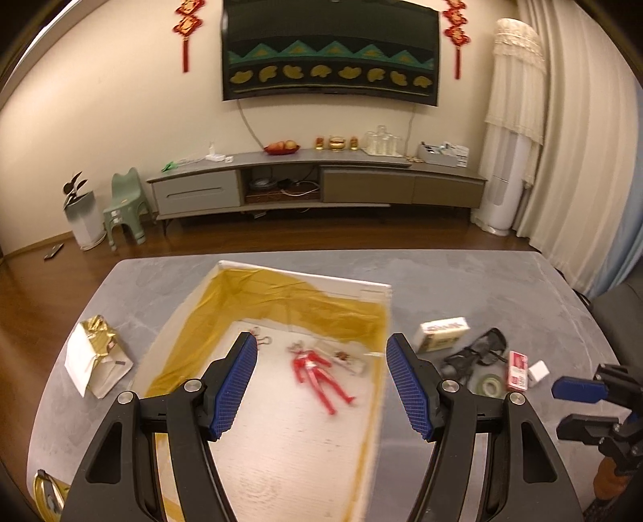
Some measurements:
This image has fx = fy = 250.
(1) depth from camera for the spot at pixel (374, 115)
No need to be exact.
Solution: 56 inches
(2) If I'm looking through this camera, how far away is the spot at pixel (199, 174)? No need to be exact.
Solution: 49 inches
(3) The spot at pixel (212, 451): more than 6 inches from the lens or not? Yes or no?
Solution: Yes
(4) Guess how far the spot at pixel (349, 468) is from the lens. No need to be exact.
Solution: 8 inches
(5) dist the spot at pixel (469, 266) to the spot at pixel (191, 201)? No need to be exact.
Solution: 59 inches
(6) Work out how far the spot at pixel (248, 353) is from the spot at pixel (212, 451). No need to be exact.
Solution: 9 inches
